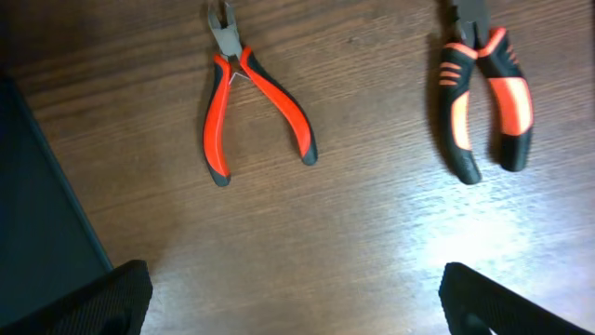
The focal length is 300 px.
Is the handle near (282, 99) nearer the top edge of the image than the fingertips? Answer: yes
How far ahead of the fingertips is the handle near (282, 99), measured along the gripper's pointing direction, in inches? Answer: 4.5
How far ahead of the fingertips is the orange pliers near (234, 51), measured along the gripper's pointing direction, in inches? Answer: 4.7
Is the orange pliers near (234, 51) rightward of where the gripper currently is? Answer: no
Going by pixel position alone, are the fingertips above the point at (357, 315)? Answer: yes
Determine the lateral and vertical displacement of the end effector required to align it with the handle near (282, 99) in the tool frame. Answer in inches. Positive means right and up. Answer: [-0.3, 1.3]
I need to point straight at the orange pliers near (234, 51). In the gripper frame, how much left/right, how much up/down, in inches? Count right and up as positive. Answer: [-1.4, 2.3]
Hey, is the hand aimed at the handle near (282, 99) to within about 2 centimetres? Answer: no
